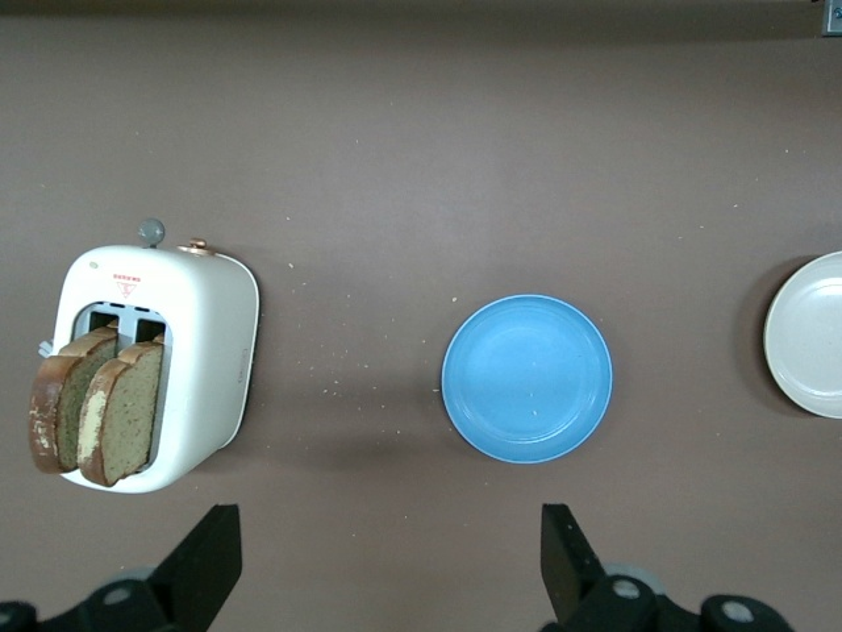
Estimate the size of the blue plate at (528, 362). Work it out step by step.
Physical span ≈ 19.8 cm
Opposite edges: (442, 379), (611, 379)
Apparent span = 611 - 442 = 169 px
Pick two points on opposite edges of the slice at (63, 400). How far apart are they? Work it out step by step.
Physical span ≈ 10.9 cm
Opposite edges: (39, 468), (87, 333)
Apparent span = √((87 - 39)² + (468 - 333)²) = 143 px
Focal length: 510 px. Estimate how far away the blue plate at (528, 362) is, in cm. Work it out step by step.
Depth = focal length × physical span / apparent span = 510 × 19.8 / 169 = 59.8 cm
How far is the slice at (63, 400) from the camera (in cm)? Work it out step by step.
Depth = focal length × physical span / apparent span = 510 × 10.9 / 143 = 38.9 cm
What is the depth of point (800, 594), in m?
0.636
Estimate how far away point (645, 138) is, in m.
0.591
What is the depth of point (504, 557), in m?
0.630
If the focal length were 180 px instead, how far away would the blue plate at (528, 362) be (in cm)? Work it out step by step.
Depth = focal length × physical span / apparent span = 180 × 19.8 / 169 = 21.1 cm
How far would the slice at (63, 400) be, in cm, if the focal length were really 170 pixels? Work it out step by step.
Depth = focal length × physical span / apparent span = 170 × 10.9 / 143 = 13.0 cm
